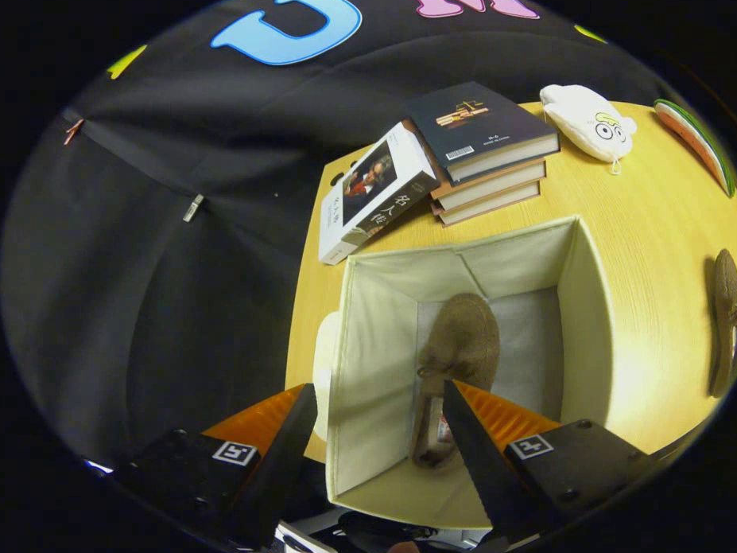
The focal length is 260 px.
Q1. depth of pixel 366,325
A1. 25.9 cm

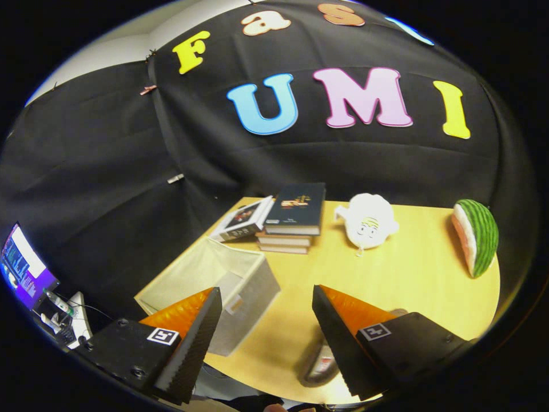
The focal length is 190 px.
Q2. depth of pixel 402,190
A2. 69.6 cm

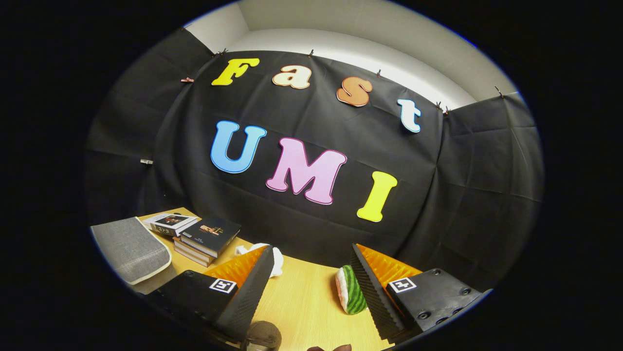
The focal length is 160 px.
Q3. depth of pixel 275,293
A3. 40.2 cm

